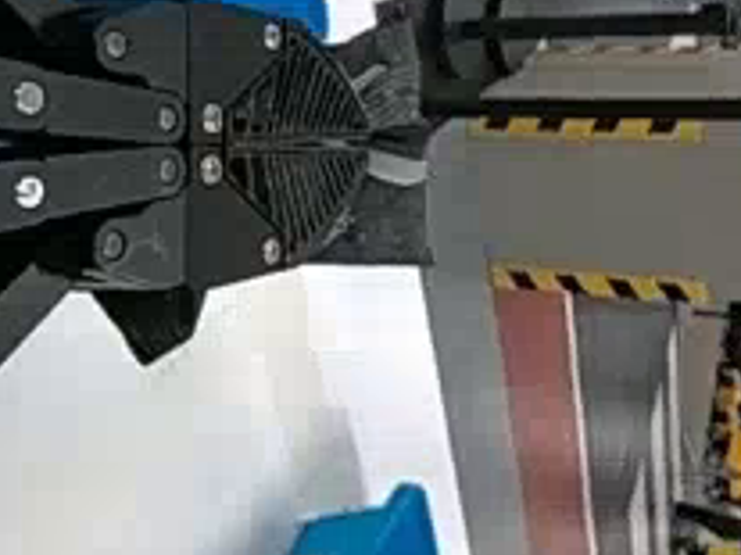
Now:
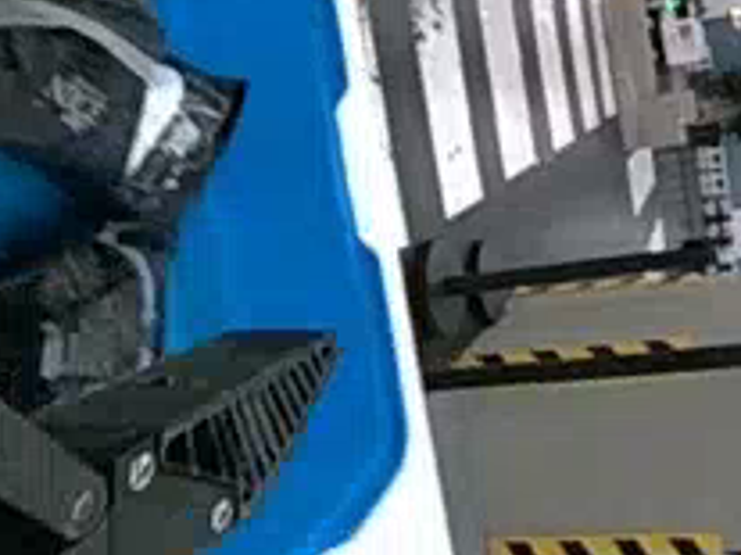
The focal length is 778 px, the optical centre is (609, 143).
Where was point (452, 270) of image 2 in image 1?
[471, 14]
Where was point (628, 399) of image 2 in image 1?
[633, 154]
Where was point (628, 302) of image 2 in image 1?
[646, 69]
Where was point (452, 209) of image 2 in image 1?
out of view
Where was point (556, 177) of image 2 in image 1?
out of view
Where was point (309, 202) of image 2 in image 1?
out of view
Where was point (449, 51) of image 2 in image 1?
out of view
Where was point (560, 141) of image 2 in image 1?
out of view
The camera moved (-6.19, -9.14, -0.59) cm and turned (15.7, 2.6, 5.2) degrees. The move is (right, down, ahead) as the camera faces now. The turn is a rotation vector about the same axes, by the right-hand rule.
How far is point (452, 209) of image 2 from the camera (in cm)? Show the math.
In image 1: out of view, so can't triangulate
Depth ≈ 275.6 cm
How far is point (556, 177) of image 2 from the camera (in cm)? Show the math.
In image 1: out of view, so can't triangulate
Depth ≈ 431.5 cm
